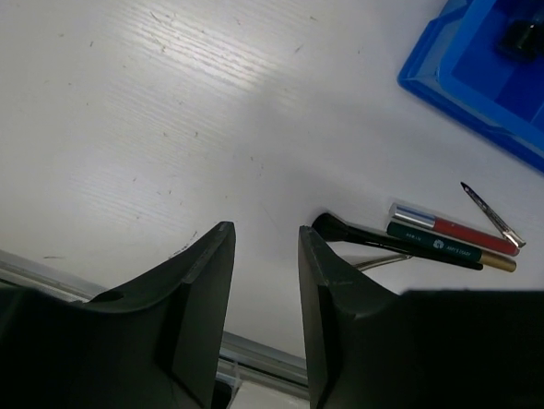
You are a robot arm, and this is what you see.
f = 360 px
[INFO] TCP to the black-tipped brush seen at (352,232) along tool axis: 10.1 centimeters
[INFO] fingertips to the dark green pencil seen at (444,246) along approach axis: 9.3 centimeters
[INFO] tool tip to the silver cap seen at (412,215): 22.0 centimeters
